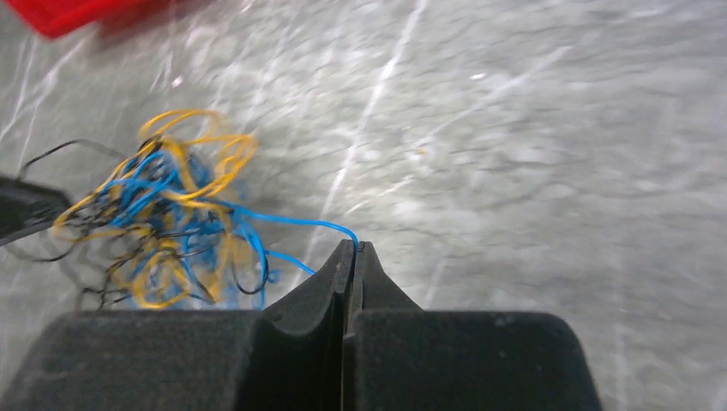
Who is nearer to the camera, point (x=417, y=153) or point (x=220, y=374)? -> point (x=220, y=374)
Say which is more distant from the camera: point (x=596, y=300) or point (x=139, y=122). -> point (x=139, y=122)
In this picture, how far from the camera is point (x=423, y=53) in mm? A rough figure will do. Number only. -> 214
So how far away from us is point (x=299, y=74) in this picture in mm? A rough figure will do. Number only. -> 234
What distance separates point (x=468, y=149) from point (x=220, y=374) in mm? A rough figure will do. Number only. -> 193
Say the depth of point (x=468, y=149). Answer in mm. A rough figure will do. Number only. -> 205
